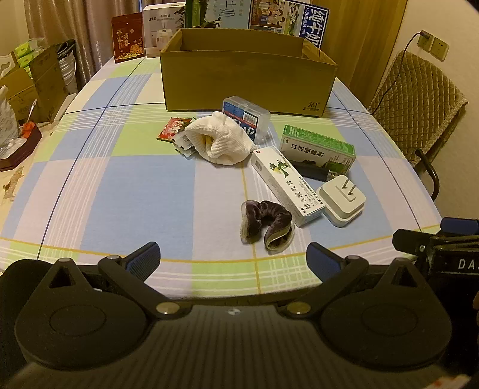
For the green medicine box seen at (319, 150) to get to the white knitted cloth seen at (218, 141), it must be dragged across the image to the left.
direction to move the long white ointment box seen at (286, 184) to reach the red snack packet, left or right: left
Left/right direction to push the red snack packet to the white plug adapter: right.
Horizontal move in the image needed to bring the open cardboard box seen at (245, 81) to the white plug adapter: right.
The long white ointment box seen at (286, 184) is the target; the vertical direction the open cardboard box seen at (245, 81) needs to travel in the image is down.
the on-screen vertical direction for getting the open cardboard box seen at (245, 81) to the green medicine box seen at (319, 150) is down
